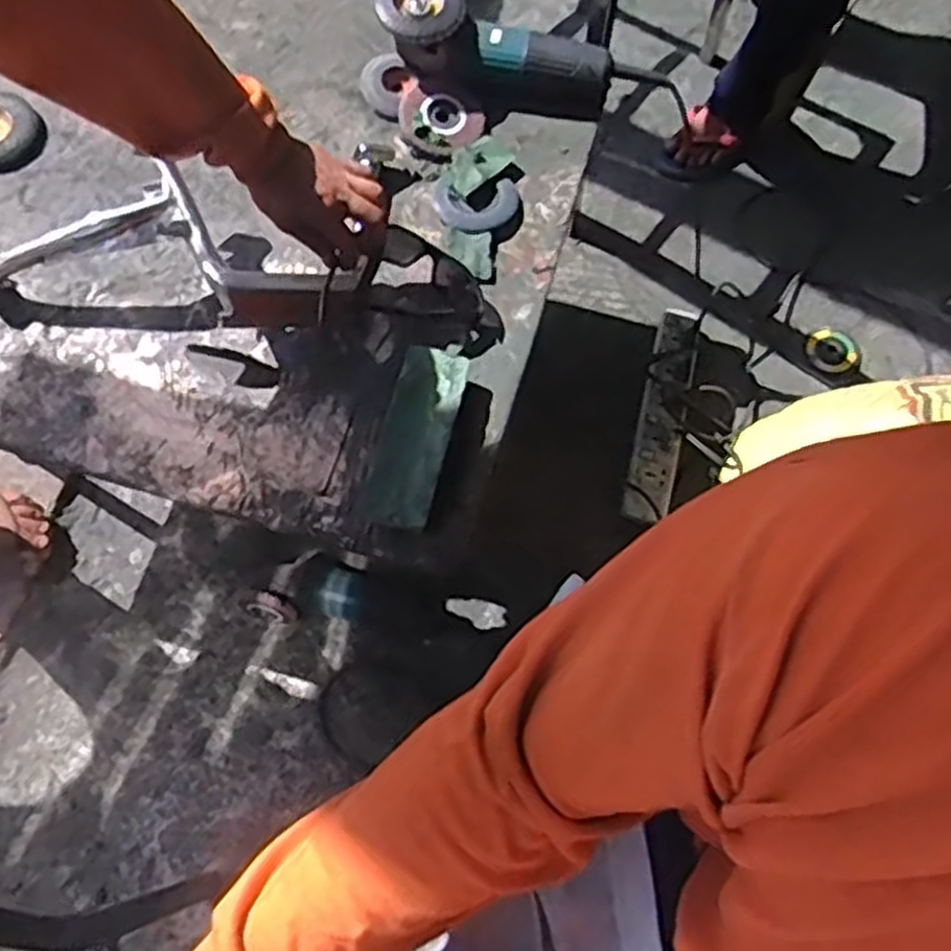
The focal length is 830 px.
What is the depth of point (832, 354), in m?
1.282
